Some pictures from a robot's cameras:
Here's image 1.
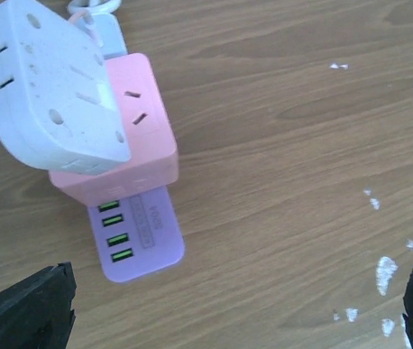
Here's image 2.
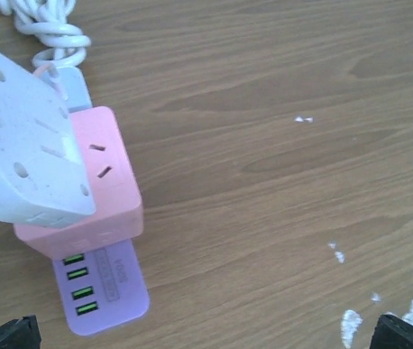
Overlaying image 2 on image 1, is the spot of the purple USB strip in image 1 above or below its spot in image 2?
above

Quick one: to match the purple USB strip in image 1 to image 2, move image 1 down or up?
down

